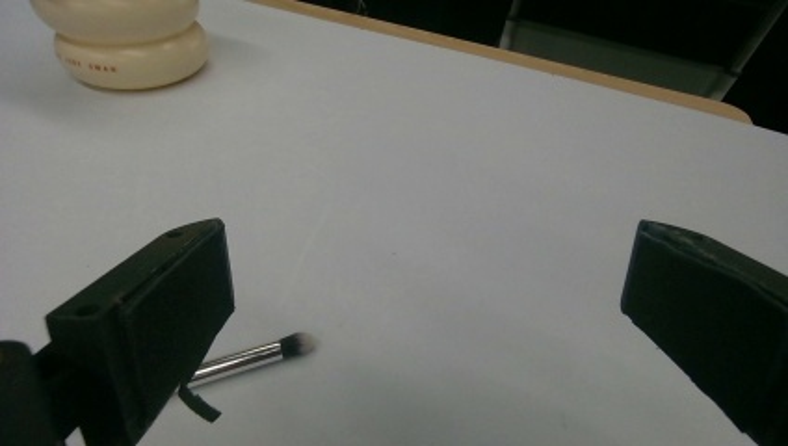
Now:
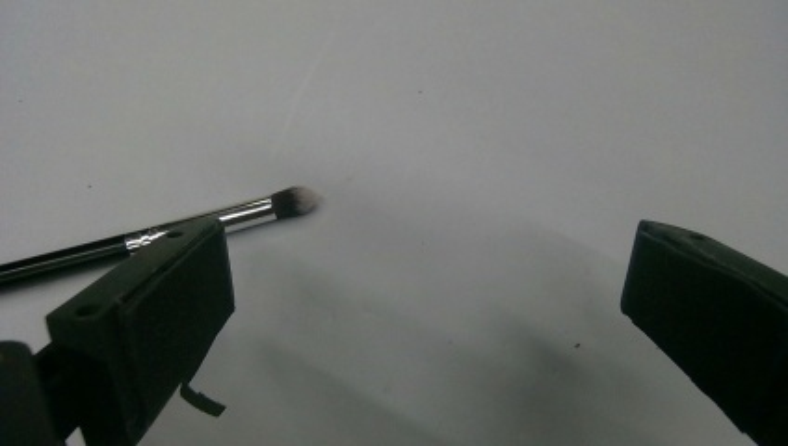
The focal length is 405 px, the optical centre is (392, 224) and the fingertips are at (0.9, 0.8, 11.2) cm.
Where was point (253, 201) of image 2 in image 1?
[266, 344]
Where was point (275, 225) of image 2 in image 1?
[282, 364]
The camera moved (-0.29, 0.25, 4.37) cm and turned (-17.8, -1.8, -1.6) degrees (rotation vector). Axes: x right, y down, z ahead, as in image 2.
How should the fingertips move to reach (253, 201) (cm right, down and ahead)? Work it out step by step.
Match in image 1: (266, 344)
Lens distortion: small
With the camera's turn undone = (266, 344) rotated by (17.8, 1.8, 1.6) degrees = (283, 211)
Disparity in x = 283 - 253 = 30 px
Pixels from centre = 283 - 392 = -109 px
Depth = (focal length × move right - pixels from centre × move ahead) / disparity = (405 × (-0.29) - (-109) × 4.37) / 30 = (-117.45 - (-476.33)) / 30 = 358.88 / 30 = 12.0 cm
Right of the camera = (x - centre x) × depth / focal length = (253 - 392) × 12.0 / 405 = -4.1 cm
Down from the camera = (y - centre y) × depth / focal length = (201 - 224) × 12.0 / 405 = -0.7 cm
From the fingertips = (right, down, depth) - fingertips = (-4.1, -0.7, 12.0) - (0.9, 0.8, 11.2) = (-5.0, -1.5, 0.8) cm
Between the fingers? no
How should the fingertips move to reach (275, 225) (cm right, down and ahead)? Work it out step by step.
Match in image 1: (282, 364)
Lens distortion: small
With the camera's turn undone = (282, 364) rotated by (17.8, 1.8, 1.6) degrees = (299, 230)
Disparity in x = 299 - 275 = 24 px
Pixels from centre = 299 - 392 = -93 px
Depth = (focal length × move right - pixels from centre × move ahead) / disparity = (405 × (-0.29) - (-93) × 4.37) / 24 = (-117.45 - (-406.41)) / 24 = 288.96 / 24 = 12.0 cm
Right of the camera = (x - centre x) × depth / focal length = (275 - 392) × 12.0 / 405 = -3.5 cm
Down from the camera = (y - centre y) × depth / focal length = (225 - 224) × 12.0 / 405 = 0.0 cm
From the fingertips = (right, down, depth) - fingertips = (-3.5, 0.0, 12.0) - (0.9, 0.8, 11.2) = (-4.4, -0.8, 0.8) cm
Between the fingers? maybe
